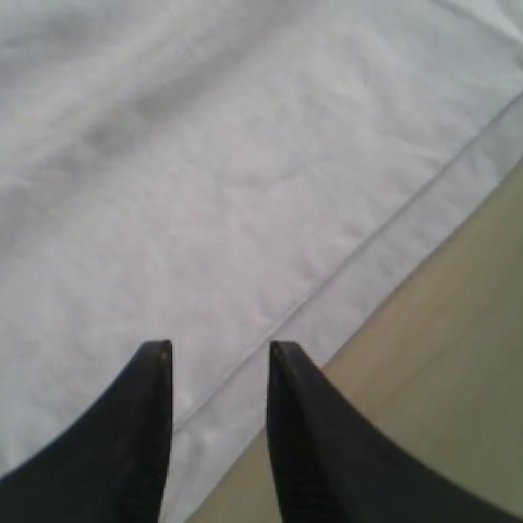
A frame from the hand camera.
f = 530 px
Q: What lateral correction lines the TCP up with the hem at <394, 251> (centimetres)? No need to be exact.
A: 6 cm to the right
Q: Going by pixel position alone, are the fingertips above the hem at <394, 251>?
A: no
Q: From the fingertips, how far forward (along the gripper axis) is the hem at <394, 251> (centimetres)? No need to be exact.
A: 8 cm
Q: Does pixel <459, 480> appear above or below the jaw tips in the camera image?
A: below
